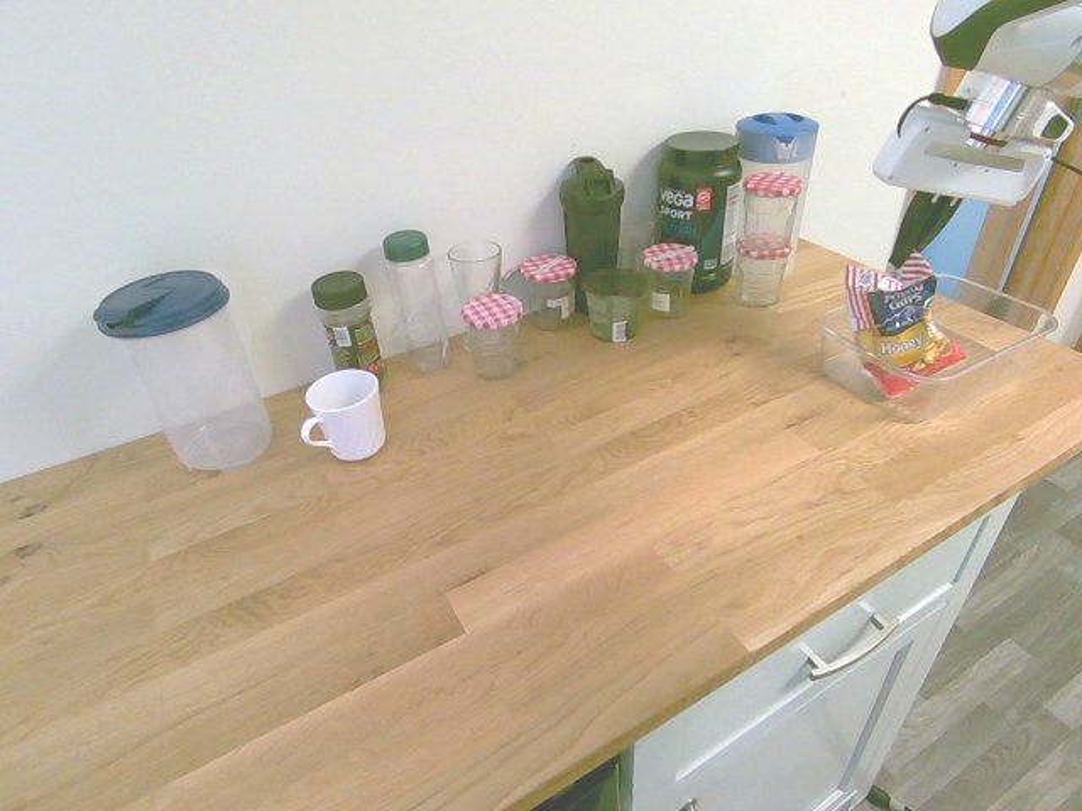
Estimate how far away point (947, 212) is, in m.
0.784
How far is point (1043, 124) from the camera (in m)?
0.700
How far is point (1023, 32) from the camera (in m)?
0.566
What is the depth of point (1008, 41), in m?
0.572
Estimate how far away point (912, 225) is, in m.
0.801
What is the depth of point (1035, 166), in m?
0.753
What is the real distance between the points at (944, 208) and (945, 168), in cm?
5.9
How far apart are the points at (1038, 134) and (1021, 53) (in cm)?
17.1
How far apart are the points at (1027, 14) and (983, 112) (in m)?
0.188
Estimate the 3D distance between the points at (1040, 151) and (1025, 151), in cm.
1.6
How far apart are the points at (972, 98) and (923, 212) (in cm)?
12.5
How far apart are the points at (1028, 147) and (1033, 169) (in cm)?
3.5
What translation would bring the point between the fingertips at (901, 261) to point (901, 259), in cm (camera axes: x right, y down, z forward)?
-0.6, 0.0, -1.1
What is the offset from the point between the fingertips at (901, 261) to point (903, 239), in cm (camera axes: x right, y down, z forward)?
-0.7, -2.3, -1.7
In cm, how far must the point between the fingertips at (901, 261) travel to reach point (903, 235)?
3.3
